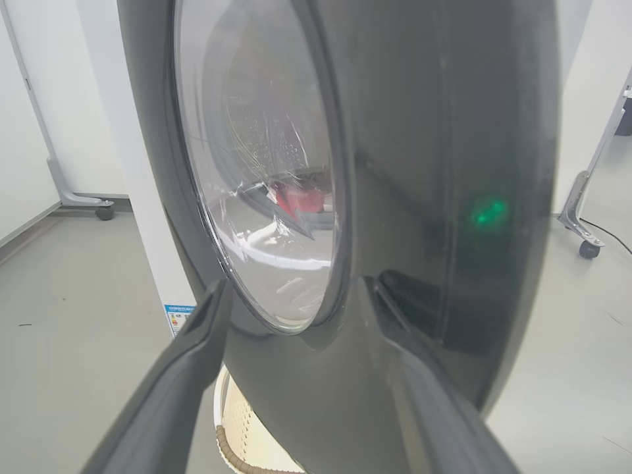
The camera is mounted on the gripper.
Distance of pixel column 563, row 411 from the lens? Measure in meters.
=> 0.599
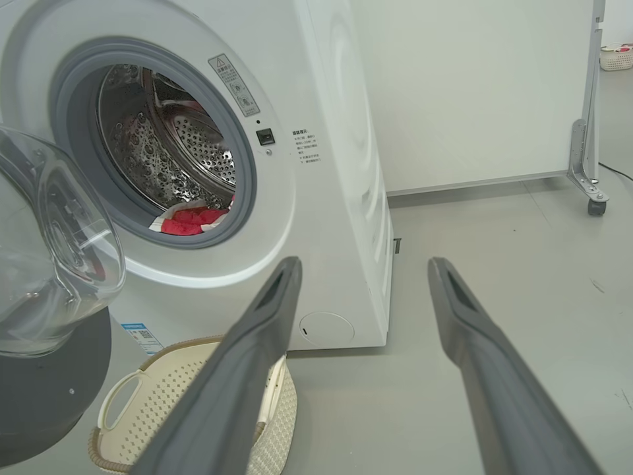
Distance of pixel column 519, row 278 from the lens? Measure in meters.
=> 0.643
